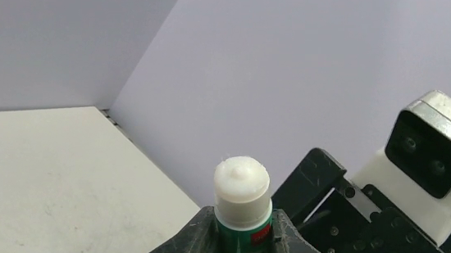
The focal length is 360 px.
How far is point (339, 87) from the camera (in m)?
0.81
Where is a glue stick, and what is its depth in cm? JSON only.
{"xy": [240, 176], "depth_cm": 10.7}
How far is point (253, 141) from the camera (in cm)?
88.1
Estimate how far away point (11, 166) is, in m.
0.60
